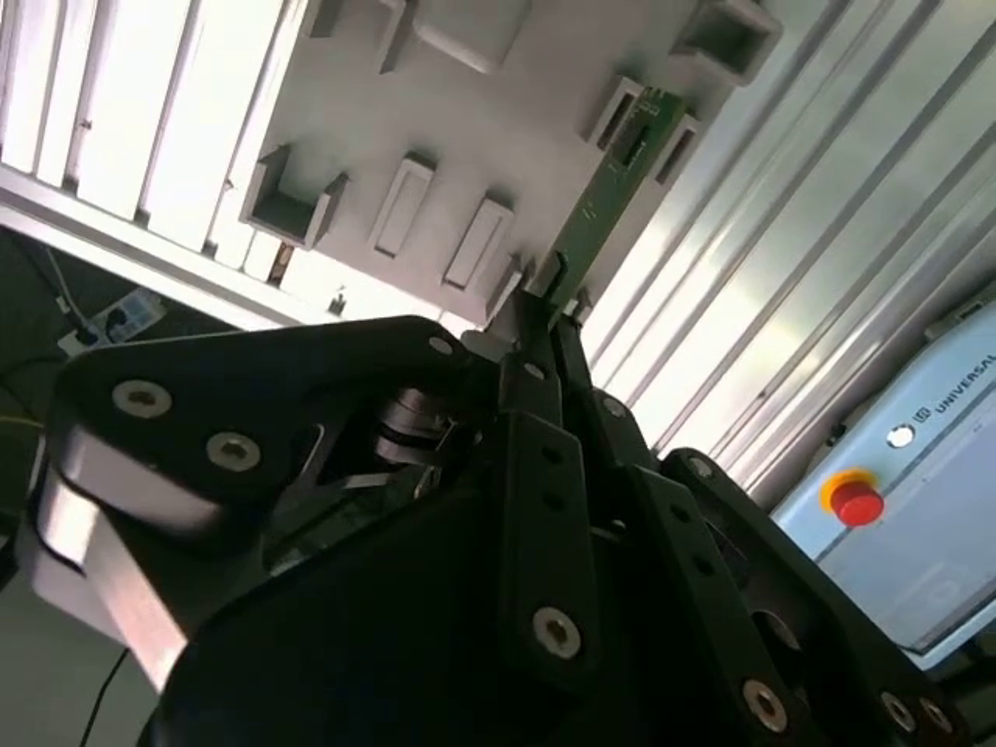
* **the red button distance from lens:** 38.8 cm.
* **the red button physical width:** 3.1 cm.
